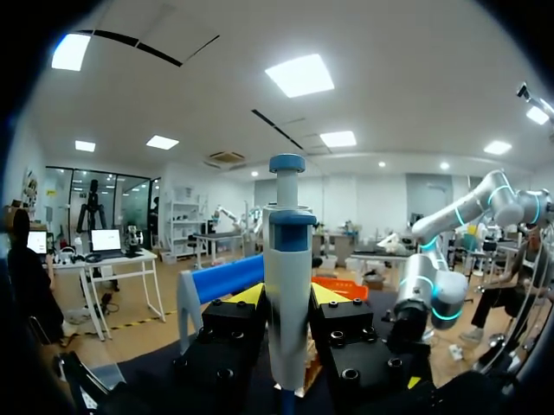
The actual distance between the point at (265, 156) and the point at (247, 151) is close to 1.8 feet.
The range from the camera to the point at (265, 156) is 14.3 feet.
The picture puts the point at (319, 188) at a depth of 18.6 feet.
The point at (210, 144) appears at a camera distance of 11.1 feet.
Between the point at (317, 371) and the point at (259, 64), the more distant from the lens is the point at (259, 64).
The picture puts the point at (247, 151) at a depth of 13.0 feet.
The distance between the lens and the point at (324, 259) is 12.3 feet.
